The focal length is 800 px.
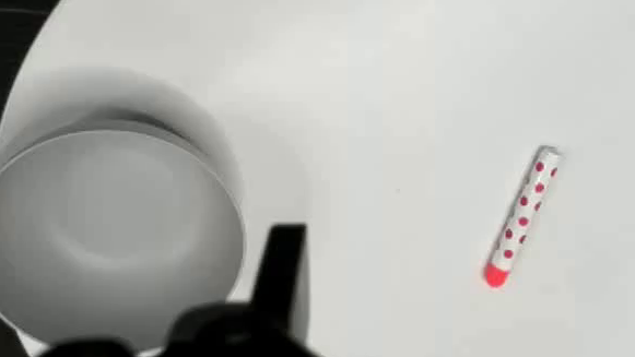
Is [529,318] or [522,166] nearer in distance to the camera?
[522,166]

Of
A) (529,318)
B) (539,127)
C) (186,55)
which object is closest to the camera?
(186,55)

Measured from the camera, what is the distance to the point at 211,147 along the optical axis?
0.574m

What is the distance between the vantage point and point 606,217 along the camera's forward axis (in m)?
0.645

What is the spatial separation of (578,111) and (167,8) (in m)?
0.310

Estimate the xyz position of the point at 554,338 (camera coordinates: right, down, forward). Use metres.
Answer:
(0.209, 0.141, 0.695)

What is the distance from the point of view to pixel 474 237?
637mm

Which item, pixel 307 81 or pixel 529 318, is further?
pixel 529 318

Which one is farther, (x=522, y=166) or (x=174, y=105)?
(x=522, y=166)

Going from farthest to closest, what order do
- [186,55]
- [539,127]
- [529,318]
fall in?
[529,318], [539,127], [186,55]

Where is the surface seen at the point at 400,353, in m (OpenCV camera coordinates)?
(0.071, 0.149, 0.680)

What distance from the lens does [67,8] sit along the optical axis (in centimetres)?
51.4

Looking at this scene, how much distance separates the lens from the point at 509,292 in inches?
26.23

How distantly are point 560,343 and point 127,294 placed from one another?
0.372 metres

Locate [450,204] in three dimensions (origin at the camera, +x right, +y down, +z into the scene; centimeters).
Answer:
(10.5, 2.1, 62.1)

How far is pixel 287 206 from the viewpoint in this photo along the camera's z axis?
604mm

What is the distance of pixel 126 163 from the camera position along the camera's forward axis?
22.38 inches

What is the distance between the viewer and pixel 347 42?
1.804 ft

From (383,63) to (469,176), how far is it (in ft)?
0.385

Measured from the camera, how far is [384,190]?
60.8cm

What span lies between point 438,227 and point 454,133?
81 millimetres

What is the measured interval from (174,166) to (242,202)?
0.191 ft

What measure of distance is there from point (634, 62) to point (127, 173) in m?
0.379
